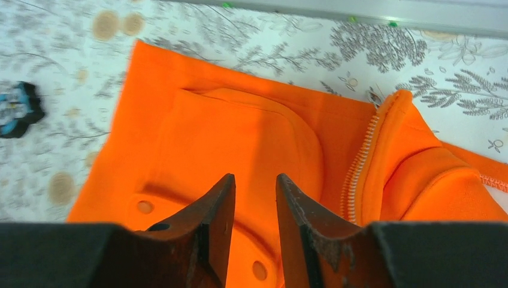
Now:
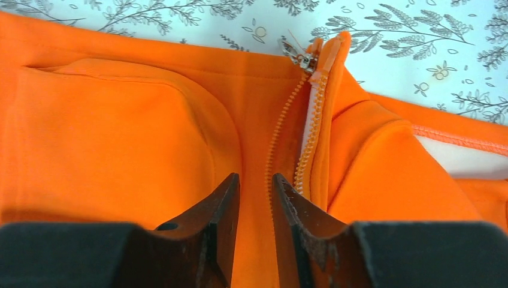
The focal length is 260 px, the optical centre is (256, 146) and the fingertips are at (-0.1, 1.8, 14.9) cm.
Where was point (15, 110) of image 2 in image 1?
[169, 117]
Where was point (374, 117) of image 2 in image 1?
[443, 161]
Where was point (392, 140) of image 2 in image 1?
[458, 183]
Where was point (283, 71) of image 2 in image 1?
[367, 114]
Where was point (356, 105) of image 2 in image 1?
[428, 149]
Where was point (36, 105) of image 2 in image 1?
[183, 115]
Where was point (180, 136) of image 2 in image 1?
[279, 152]
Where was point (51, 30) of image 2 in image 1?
[201, 66]
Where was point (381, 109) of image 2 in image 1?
[451, 156]
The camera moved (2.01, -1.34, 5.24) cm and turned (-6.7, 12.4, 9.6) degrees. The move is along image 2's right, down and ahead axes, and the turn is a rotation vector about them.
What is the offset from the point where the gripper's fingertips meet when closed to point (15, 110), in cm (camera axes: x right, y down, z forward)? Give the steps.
In image 1: (169, 117)
Lens distortion: small
Corrected for the turn = (169, 117) rotated by (6.7, -12.4, -9.6) degrees = (91, 103)
Disparity in x = 91 - 15 = 76 px
Pixels from centre = 91 - 256 = -165 px
Depth = (focal length * move right - pixels from centre * move ahead) / disparity = (260 * 2.01 - (-165) * 5.24) / 76 = (522.6 - (-864.6)) / 76 = 1387.2 / 76 = 18.3 cm
Right of the camera ≈ -17.2 cm
Down from the camera ≈ -2.6 cm
From the fingertips = (right, down, depth) - fingertips = (-17.2, -2.6, 18.3) - (-0.1, 1.8, 14.9) = (-17.1, -4.4, 3.4) cm
If I closed now, would that point be between the fingertips? no
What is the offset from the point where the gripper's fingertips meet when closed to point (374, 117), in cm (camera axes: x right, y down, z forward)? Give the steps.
In image 1: (443, 161)
Lens distortion: small
Corrected for the turn = (443, 161) rotated by (6.7, -12.4, -9.6) degrees = (367, 107)
Disparity in y = 107 - 117 = -10 px
Pixels from centre = 107 - 146 = -39 px
Depth = (focal length * move down - pixels from centre * move ahead) / disparity = (260 * (-1.34) - (-39) * 5.24) / (-10) = (-348.4 - (-204.36)) / (-10) = -144.04 / (-10) = 14.4 cm
Right of the camera = (x - centre x) * depth / focal length = (374 - 256) * 14.4 / 260 = 6.5 cm
Down from the camera = (y - centre y) * depth / focal length = (117 - 146) * 14.4 / 260 = -1.6 cm
From the fingertips = (right, down, depth) - fingertips = (6.5, -1.6, 14.4) - (-0.1, 1.8, 14.9) = (6.6, -3.4, -0.5) cm
If I closed now, would that point be between the fingertips? no
